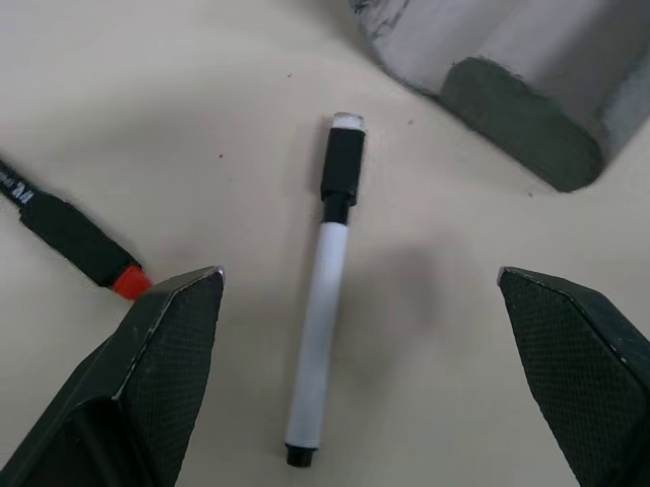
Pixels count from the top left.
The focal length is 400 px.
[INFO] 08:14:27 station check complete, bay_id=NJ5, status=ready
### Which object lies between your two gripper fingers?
The white marker with the black cap

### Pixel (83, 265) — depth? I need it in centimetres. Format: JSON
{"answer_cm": 12.7}

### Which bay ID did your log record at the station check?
The log recorded bay ID NJ5.

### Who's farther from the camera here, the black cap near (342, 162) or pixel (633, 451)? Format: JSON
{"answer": "black cap near (342, 162)"}

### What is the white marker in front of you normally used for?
It is normally used for writing or drawing.

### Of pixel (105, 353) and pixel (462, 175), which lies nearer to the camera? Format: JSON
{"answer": "pixel (105, 353)"}

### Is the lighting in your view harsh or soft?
The lighting is soft, with only faint, blurry shadows on the pale surface.

